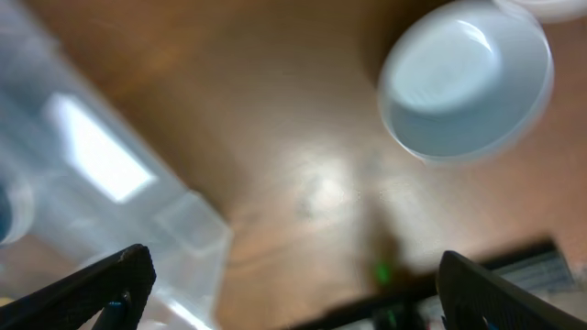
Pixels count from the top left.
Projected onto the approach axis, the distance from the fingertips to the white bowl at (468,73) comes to 19.5 centimeters.
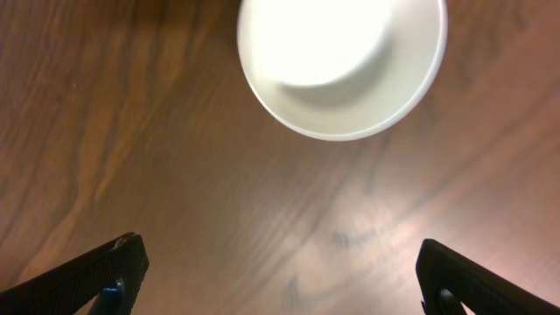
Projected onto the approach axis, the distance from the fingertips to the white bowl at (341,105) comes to 13.8 centimeters.
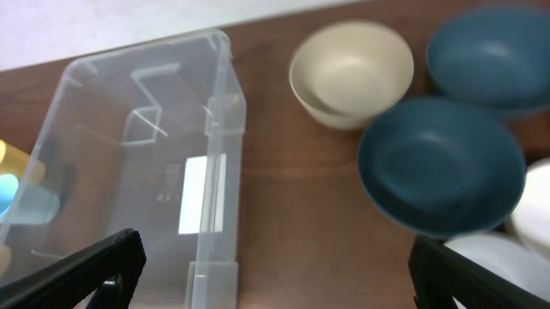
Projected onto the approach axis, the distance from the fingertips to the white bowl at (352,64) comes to 41.0 centimeters.
